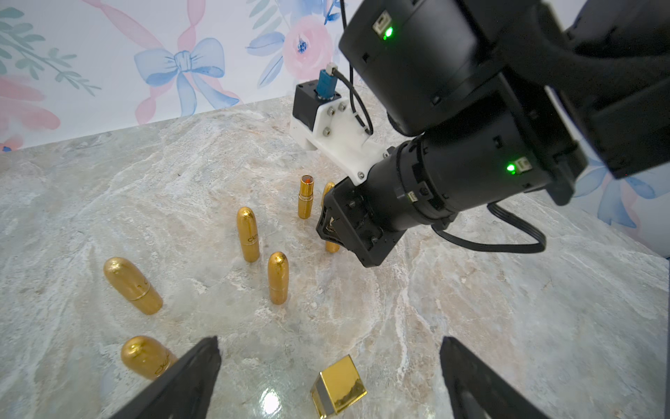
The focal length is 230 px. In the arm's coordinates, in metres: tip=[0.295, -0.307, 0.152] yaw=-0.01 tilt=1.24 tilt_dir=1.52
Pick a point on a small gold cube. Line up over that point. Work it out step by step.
Small gold cube: at (339, 384)
Going straight down, the gripper lands at: (307, 403)
Error right in the picture ~ 0.015 m
Error up in the picture ~ 0.000 m
Picture right, in the arm's axes = (cos(yaw), sin(yaw)) = (cos(-0.01), sin(-0.01)) = (1.000, -0.010)
Picture up, in the arm's axes = (-sin(yaw), cos(yaw)) = (0.010, 1.000)
Move = error right * picture right + error up * picture up = 0.015 * (1.000, -0.010) + 0.000 * (0.010, 1.000) = (0.015, 0.000) m
Goal = tip + move = (0.295, -0.307) + (0.015, 0.000) = (0.310, -0.307) m
Length of the move = sqrt(0.015**2 + 0.000**2) = 0.015 m
Lined up to begin with (within 0.02 m)? 0.015 < 0.02, so yes
